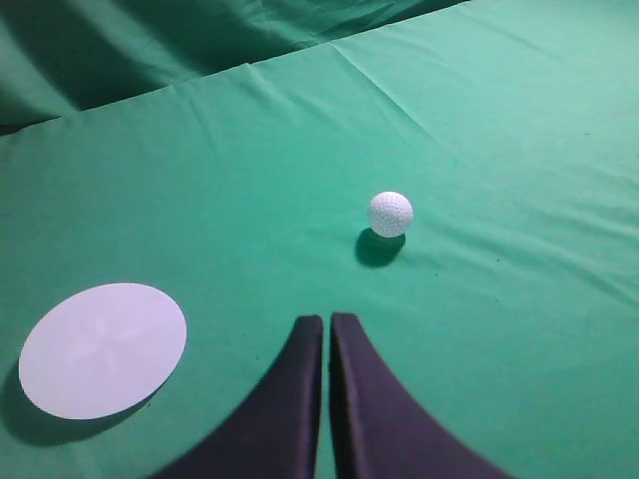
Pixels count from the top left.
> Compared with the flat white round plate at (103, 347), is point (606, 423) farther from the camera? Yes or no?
no
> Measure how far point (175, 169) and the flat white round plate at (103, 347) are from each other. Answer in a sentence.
A straight line from point (175, 169) to the flat white round plate at (103, 347) would be 23 centimetres long.
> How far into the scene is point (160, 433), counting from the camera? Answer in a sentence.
In this image, the depth of point (160, 433) is roughly 33 centimetres.
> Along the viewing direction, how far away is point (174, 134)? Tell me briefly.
The distance between the lens and point (174, 134) is 61 centimetres.
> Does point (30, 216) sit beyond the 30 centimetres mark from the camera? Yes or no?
yes
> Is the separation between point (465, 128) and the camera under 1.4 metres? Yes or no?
yes
